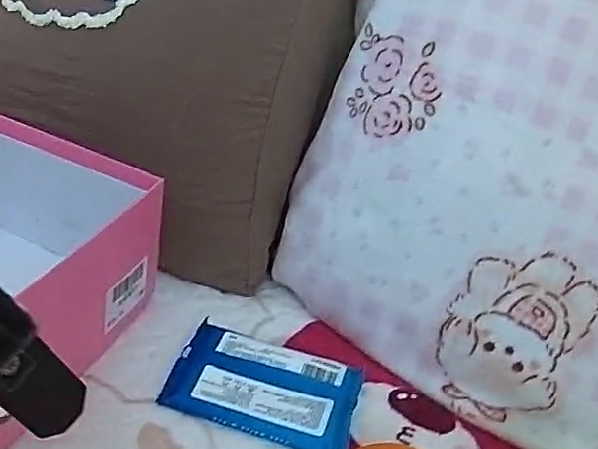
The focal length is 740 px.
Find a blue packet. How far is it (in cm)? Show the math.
Location: (295, 399)
Edge pixels: (177, 358), (352, 419)
Span in pixels = √((352 − 177)² + (419 − 358)²) = 185 px
Real span ≈ 12.8 cm
Depth = focal length × real span / span in pixels = 740 × 12.8 / 185 = 51.2 cm
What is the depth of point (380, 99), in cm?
48.9
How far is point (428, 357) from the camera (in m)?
0.53
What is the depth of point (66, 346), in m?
0.46
